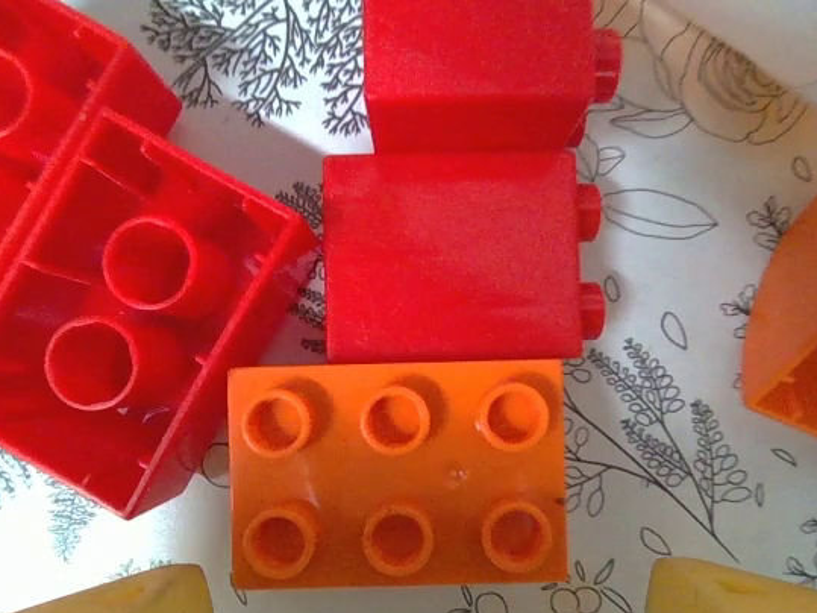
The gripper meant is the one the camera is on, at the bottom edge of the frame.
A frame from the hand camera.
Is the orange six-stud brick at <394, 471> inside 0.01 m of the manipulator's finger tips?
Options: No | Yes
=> No
